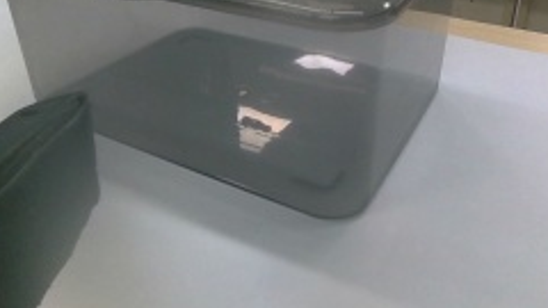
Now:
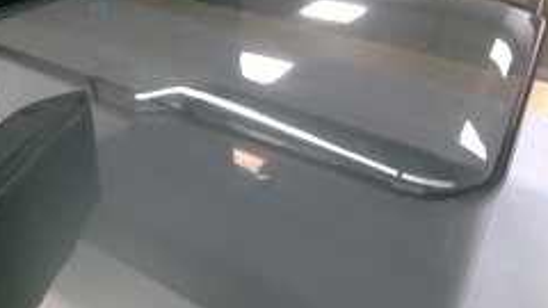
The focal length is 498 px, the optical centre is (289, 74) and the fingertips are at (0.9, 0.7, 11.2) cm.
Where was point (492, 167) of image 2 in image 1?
[394, 0]
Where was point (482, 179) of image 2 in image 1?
[385, 7]
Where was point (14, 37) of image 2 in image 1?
out of view
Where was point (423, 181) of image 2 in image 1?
[341, 12]
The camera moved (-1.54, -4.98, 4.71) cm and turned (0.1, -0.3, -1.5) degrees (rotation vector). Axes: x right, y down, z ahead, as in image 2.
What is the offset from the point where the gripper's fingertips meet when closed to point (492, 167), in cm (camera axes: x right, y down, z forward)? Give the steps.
In image 1: (394, 0)
Lens distortion: small
Corrected for the turn = (394, 0) rotated by (-0.1, 0.3, 1.5) degrees = (399, 4)
Parallax in y = 4 - 167 = -163 px
Pixels from centre = 4 - 74 = -70 px
Depth = (focal length × move down - pixels from centre × move ahead) / parallax = (498 × (-4.98) - (-70) × 4.71) / (-163) = (-2480.04 - (-329.7)) / (-163) = -2150.34 / (-163) = 13.2 cm
Right of the camera = (x - centre x) × depth / focal length = (492 - 289) × 13.2 / 498 = 5.4 cm
Down from the camera = (y - centre y) × depth / focal length = (167 - 74) × 13.2 / 498 = 2.5 cm
From the fingertips = (right, down, depth) - fingertips = (5.4, 2.5, 13.2) - (0.9, 0.7, 11.2) = (4.5, 1.8, 2.0) cm
Between the fingers? no
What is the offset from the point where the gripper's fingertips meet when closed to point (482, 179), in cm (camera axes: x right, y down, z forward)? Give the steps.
In image 1: (385, 7)
Lens distortion: small
Corrected for the turn = (385, 7) rotated by (-0.1, 0.3, 1.5) degrees = (389, 10)
Parallax in y = 10 - 179 = -169 px
Pixels from centre = 10 - 74 = -64 px
Depth = (focal length × move down - pixels from centre × move ahead) / parallax = (498 × (-4.98) - (-64) × 4.71) / (-169) = (-2480.04 - (-301.44)) / (-169) = -2178.6 / (-169) = 12.9 cm
Right of the camera = (x - centre x) × depth / focal length = (482 - 289) × 12.9 / 498 = 5.0 cm
Down from the camera = (y - centre y) × depth / focal length = (179 - 74) × 12.9 / 498 = 2.7 cm
From the fingertips = (right, down, depth) - fingertips = (5.0, 2.7, 12.9) - (0.9, 0.7, 11.2) = (4.1, 2.0, 1.7) cm
Between the fingers? no
